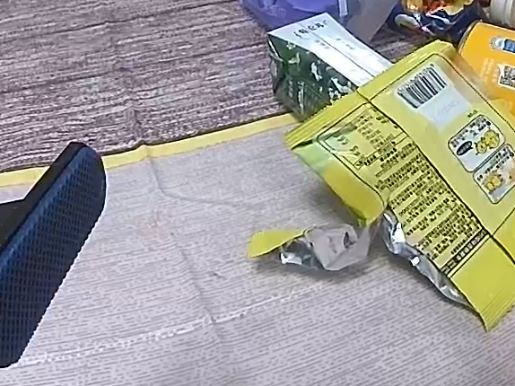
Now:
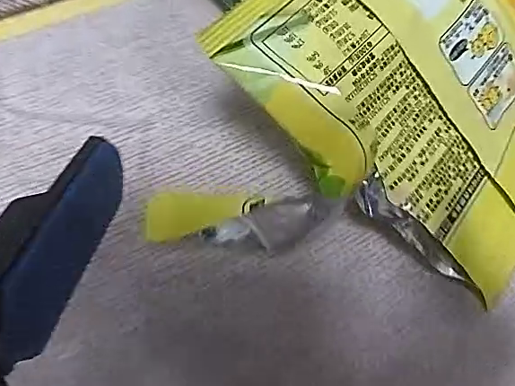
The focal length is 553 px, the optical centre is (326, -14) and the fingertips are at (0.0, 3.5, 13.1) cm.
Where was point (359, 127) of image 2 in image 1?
[385, 193]
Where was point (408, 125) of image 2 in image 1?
[422, 195]
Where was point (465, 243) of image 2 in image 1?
[467, 279]
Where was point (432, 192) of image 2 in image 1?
[440, 240]
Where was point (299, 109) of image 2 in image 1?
[343, 179]
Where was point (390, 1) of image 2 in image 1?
[411, 117]
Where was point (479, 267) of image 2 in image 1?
[479, 298]
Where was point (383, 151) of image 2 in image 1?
[402, 209]
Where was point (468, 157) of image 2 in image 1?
[472, 220]
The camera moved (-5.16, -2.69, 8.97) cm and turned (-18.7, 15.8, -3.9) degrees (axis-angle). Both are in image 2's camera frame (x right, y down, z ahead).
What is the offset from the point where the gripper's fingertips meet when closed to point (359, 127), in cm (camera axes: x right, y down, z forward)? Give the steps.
Match in image 1: (385, 193)
Lens distortion: large, but it has little effect on this depth
Without the rotation = (385, 193) rotated by (18.7, -15.8, 3.9) degrees = (224, 2)
Disparity in x = 224 - 359 = -135 px
Pixels from centre = 224 - 326 = -102 px
Depth = (focal length * move right - pixels from centre * move ahead) / disparity = (553 * (-5.16) - (-102) * 8.97) / (-135) = (-2853.48 - (-914.94)) / (-135) = -1938.54 / (-135) = 14.4 cm
Right of the camera = (x - centre x) * depth / focal length = (359 - 326) * 14.4 / 553 = 0.9 cm
Down from the camera = (y - centre y) * depth / focal length = (127 - (-14)) * 14.4 / 553 = 3.7 cm
Offset = (right, down, depth) - fingertips = (0.9, 3.7, 14.4) - (0.0, 3.5, 13.1) = (0.9, 0.2, 1.3) cm
Would the fingertips close on that exact spot? maybe
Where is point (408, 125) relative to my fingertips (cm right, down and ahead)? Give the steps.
Match in image 1: (422, 195)
Lens distortion: large, but it has little effect on this depth
Without the rotation = (422, 195) rotated by (18.7, -15.8, 3.9) degrees = (258, 4)
Disparity in x = 258 - 408 = -150 px
Pixels from centre = 258 - 326 = -68 px
Depth = (focal length * move right - pixels from centre * move ahead) / disparity = (553 * (-5.16) - (-68) * 8.97) / (-150) = (-2853.48 - (-609.96)) / (-150) = -2243.52 / (-150) = 15.0 cm
Right of the camera ~ 2.3 cm
Down from the camera ~ 3.9 cm
Offset = (right, down, depth) - fingertips = (2.3, 3.9, 15.0) - (0.0, 3.5, 13.1) = (2.3, 0.4, 1.9) cm
Would the fingertips close on that exact spot? no
